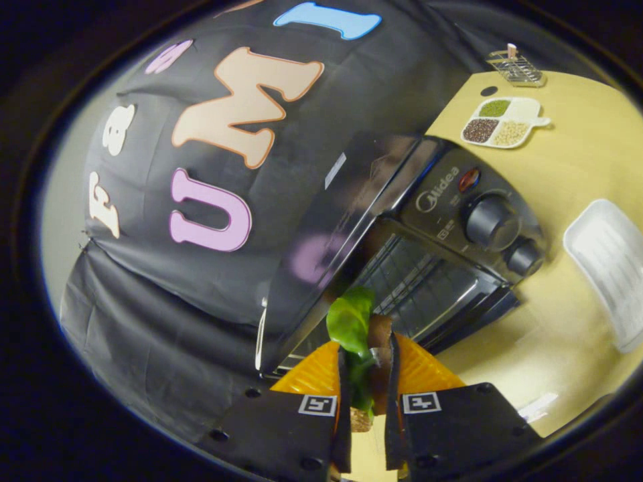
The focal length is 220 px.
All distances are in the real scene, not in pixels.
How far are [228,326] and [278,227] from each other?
21.78 inches

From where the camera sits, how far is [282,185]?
0.59m

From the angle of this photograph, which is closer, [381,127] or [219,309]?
[381,127]

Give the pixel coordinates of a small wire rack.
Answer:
(518, 67)

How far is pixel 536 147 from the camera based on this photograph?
6.30 inches

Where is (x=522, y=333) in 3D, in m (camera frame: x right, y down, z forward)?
(0.193, 0.107, 0.129)

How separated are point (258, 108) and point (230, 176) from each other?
0.22 metres

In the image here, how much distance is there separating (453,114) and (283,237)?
637 millimetres

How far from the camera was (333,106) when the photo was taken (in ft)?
1.46

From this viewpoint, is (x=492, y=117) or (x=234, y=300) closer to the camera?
(x=492, y=117)

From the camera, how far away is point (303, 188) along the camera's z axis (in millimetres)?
597

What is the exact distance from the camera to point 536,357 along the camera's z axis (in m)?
0.10

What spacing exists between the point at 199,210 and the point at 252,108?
0.38 metres

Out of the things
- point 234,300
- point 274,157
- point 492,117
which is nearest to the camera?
point 492,117

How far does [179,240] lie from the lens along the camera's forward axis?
2.229 feet

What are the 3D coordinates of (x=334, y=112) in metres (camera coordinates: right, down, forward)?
(0.012, -0.364, 0.455)

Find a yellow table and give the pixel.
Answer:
(591,167)

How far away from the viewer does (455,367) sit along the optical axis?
180 millimetres

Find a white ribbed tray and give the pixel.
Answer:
[617, 270]

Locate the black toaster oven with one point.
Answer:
(404, 221)

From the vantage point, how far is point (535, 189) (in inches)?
6.43
